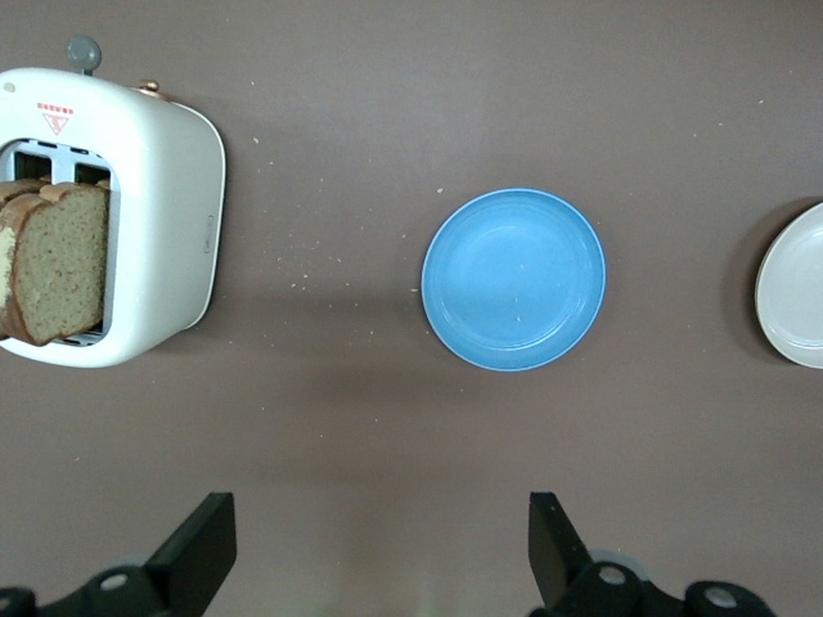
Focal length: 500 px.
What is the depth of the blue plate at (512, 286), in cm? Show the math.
True size ≈ 19.8 cm
Edges: (422, 280), (605, 280)
Size in pixels = 605 - 422 = 183 px
Depth = focal length * true size / size in pixels = 500 * 19.8 / 183 = 54.1 cm
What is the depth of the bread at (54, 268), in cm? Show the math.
True size ≈ 10.6 cm
Edges: (54, 185), (54, 338)
Size in pixels = 338 - 185 = 153 px
Depth = focal length * true size / size in pixels = 500 * 10.6 / 153 = 34.6 cm
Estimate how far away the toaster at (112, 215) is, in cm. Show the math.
True size ≈ 21.3 cm
Edges: (112, 82), (112, 364)
Size in pixels = 364 - 82 = 282 px
Depth = focal length * true size / size in pixels = 500 * 21.3 / 282 = 37.8 cm
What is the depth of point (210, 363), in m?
0.56
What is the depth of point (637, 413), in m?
0.60
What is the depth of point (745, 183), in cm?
54.1
